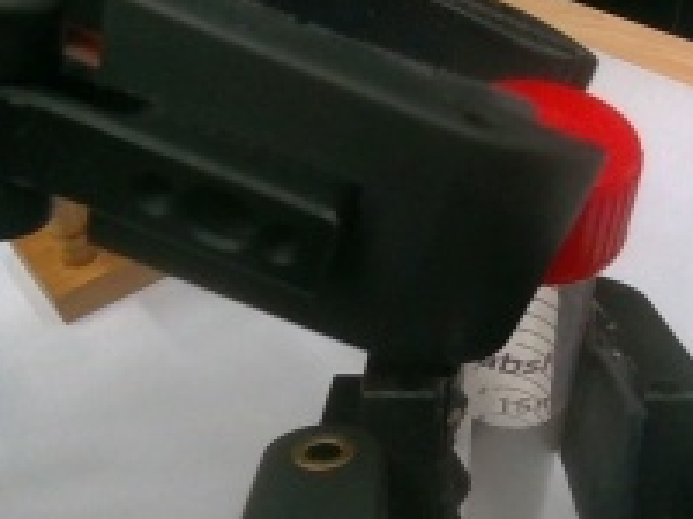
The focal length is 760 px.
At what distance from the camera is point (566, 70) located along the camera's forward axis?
0.081 meters

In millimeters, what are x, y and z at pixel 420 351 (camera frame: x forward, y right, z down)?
(62, 6, 8)

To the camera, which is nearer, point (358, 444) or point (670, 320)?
point (358, 444)

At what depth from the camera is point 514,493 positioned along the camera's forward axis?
0.348 ft

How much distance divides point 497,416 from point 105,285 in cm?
25.1

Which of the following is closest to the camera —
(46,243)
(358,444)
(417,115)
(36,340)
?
(417,115)

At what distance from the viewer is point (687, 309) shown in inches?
10.98

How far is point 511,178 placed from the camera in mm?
54

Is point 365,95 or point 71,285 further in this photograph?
point 71,285

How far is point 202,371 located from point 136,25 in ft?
0.788

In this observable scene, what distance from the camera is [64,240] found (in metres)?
0.316

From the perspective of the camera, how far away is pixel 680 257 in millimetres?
304

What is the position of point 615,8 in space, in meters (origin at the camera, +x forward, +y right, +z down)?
(1.493, 0.544, -0.509)

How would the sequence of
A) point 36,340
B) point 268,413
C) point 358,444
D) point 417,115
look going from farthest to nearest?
point 36,340
point 268,413
point 358,444
point 417,115

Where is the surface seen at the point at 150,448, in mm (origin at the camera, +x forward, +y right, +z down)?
(259, -65, 64)

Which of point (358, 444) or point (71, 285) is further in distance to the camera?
point (71, 285)

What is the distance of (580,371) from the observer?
0.314 feet

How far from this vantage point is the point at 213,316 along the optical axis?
1.009 feet

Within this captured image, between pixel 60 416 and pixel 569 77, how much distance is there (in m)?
0.242

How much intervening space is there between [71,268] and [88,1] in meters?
0.252

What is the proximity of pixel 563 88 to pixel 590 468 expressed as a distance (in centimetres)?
4.9

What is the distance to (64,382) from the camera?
0.289 m

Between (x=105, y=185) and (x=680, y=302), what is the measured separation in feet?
0.888
